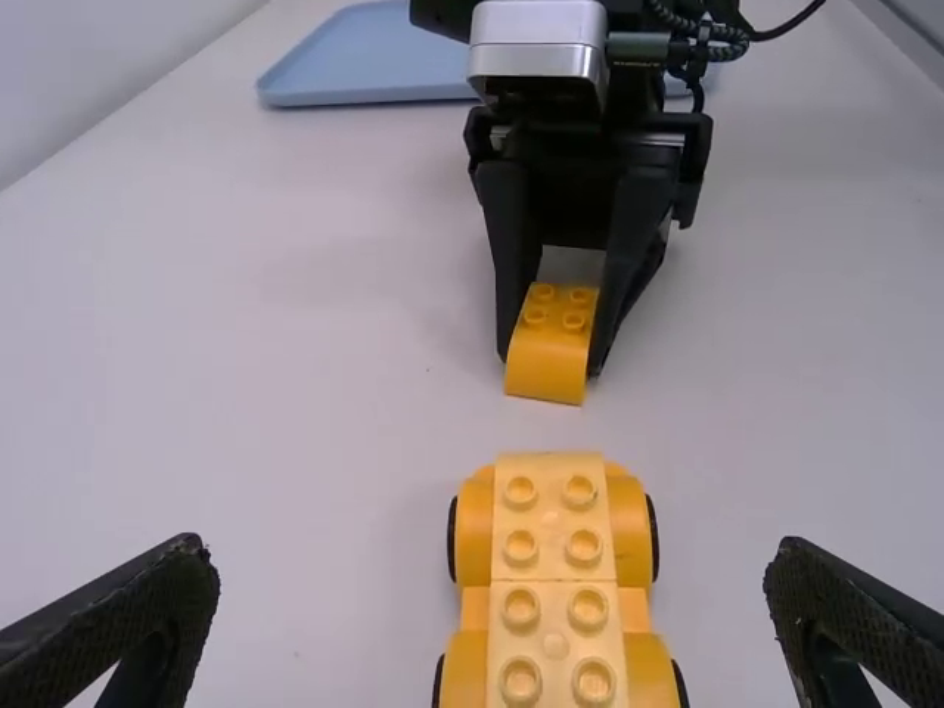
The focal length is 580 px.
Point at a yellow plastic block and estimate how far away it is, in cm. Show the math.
Position in the image: (549, 350)
Opposite edges: (542, 399), (557, 286)
Size in pixels = √((557 − 542)² + (399 − 286)²) = 114 px
Real size ≈ 4.9 cm
Depth = focal length × real size / size in pixels = 580 × 4.9 / 114 = 24.9 cm
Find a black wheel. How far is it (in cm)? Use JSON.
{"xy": [654, 524], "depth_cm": 17.0}
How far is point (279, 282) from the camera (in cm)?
31.1
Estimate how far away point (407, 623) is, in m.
0.179
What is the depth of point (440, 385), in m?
0.248
